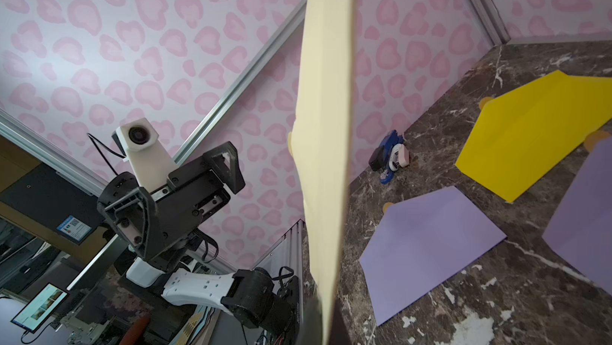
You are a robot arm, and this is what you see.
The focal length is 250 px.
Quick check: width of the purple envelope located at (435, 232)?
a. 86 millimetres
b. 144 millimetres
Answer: b
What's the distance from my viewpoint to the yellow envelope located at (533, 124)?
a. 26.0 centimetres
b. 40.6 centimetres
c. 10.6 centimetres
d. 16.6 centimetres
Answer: b
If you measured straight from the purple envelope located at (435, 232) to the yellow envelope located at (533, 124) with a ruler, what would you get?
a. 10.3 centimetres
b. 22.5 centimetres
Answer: b
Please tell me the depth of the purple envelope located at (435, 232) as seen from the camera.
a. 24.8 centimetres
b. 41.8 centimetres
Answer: b
